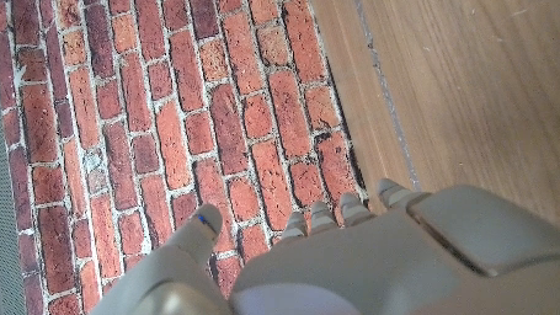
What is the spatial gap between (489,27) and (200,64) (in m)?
0.585

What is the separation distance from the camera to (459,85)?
0.182 metres

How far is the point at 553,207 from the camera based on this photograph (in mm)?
134

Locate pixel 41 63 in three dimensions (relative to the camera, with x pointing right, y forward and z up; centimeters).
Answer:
(-62.4, 71.3, 22.5)

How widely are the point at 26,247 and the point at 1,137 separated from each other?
111.4 centimetres

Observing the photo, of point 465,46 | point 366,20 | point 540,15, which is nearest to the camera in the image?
point 540,15

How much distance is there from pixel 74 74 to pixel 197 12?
1.124ft

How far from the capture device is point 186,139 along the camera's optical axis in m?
0.618

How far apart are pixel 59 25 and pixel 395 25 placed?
0.834 m

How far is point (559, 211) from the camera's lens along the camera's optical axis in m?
0.132

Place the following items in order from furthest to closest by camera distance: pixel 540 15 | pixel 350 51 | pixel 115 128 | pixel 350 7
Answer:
pixel 115 128, pixel 350 51, pixel 350 7, pixel 540 15

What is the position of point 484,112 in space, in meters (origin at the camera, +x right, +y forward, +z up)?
(0.123, 0.166, 0.025)

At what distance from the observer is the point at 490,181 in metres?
0.176

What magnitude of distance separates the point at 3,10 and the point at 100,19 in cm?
28.3

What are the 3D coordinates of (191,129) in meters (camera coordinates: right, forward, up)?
(-0.201, 0.619, 0.057)

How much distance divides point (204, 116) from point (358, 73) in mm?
360

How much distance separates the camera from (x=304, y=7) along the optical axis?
0.621m

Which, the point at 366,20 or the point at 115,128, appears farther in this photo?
the point at 115,128

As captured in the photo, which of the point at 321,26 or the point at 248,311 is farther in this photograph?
the point at 321,26

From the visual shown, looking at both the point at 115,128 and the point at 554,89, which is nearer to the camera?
the point at 554,89

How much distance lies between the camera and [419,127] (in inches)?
10.10

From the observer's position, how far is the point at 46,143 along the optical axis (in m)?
0.680

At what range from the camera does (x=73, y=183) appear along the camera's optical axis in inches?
26.15
